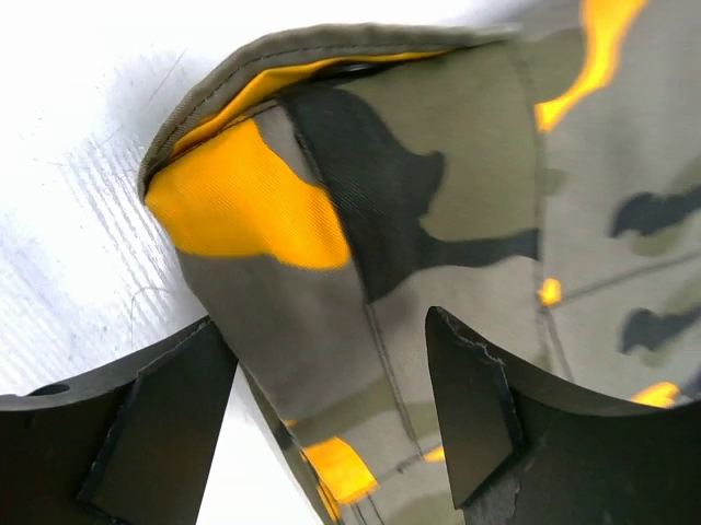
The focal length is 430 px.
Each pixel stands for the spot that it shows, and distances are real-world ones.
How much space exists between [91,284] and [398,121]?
0.430 feet

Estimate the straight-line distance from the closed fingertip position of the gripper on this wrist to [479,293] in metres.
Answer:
0.054

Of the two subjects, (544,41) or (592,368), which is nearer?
(544,41)

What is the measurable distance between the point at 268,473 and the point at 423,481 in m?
0.075

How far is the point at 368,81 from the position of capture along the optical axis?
4.70 inches

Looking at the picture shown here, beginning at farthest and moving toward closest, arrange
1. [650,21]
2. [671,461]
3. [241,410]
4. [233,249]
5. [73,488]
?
[241,410], [650,21], [233,249], [73,488], [671,461]

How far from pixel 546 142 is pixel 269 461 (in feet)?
0.595

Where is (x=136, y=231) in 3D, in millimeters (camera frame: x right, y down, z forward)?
(-82, -14, 163)

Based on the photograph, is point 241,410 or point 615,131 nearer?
point 615,131

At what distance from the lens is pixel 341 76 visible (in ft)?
0.397

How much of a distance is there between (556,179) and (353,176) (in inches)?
3.02

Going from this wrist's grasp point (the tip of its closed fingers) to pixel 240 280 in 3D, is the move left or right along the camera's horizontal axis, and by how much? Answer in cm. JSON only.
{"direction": "left", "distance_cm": 2.4}

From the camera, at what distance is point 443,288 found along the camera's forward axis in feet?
0.481

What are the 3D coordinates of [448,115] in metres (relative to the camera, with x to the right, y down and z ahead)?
(0.028, -0.044, 0.122)

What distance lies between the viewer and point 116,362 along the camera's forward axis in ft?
0.306

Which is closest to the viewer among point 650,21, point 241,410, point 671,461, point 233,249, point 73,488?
point 671,461

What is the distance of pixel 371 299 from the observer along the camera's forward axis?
13.5 centimetres

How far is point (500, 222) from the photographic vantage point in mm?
142

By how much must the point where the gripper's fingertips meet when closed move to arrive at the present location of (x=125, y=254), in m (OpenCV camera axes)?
(-0.081, -0.022, 0.015)

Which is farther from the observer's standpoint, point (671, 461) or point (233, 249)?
point (233, 249)

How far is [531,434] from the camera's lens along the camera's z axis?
65 mm

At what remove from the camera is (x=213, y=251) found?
113 mm

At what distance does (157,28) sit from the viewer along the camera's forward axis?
0.484 feet

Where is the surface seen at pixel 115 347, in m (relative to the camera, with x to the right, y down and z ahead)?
(-0.096, 0.032, 0.173)

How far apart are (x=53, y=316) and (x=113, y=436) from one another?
0.121m

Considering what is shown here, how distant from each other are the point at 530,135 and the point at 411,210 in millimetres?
46

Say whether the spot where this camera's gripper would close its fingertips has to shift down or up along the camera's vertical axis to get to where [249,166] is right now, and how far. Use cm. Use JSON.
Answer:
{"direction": "up", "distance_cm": 4.3}
